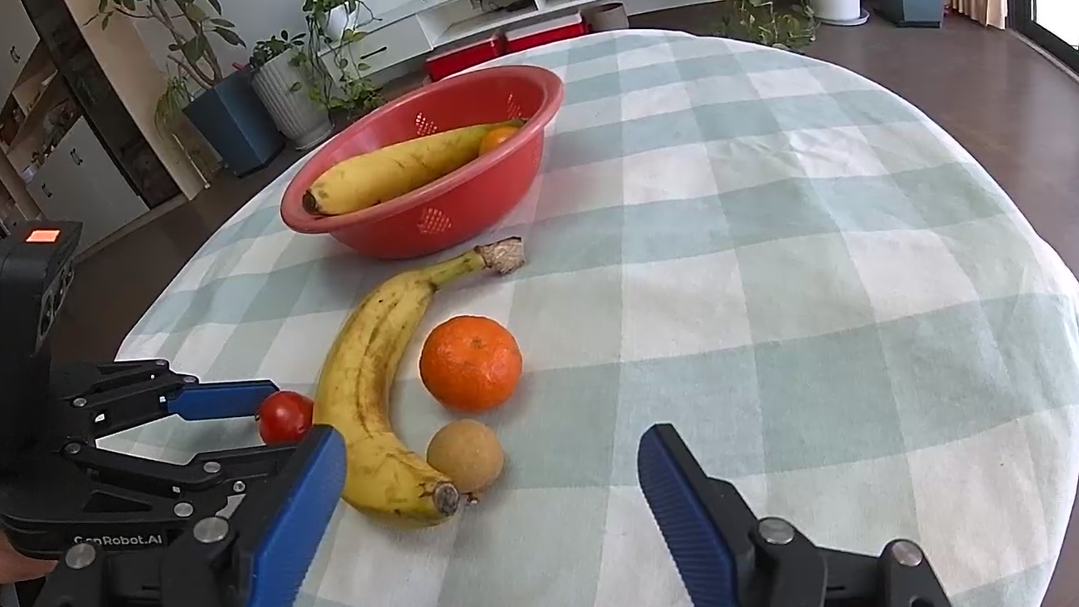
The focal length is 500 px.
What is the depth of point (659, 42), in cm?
43.1
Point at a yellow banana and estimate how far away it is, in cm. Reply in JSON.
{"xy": [390, 483], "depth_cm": 15.1}
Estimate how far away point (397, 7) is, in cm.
202.6
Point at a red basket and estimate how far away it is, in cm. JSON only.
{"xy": [457, 206], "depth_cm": 25.4}
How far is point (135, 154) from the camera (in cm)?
257.7
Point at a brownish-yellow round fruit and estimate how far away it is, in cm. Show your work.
Position in the image: (467, 450)
Opposite edges: (440, 429), (496, 478)
Span in the image = sqrt((496 - 440)**2 + (478 - 429)**2) = 74 px
Real span ~ 2.6 cm
Distance from the camera = focal length * real span / span in the image = 500 * 2.6 / 74 = 17.6 cm
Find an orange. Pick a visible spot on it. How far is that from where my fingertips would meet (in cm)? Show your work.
Where the fingertips would meet: pixel (493, 439), depth ~ 12.9 cm
Orange: pixel (471, 363), depth ~ 18.4 cm
Ahead = object depth - fingertip depth = 18.4 - 12.9 = 5.5 cm
Right of the fingertips ~ -0.8 cm
Down from the fingertips ~ -1.4 cm
Total distance = sqrt(ahead**2 + right**2 + down**2) = sqrt(5.5**2 + (-0.8)**2 + (-1.4)**2) = 5.7 cm
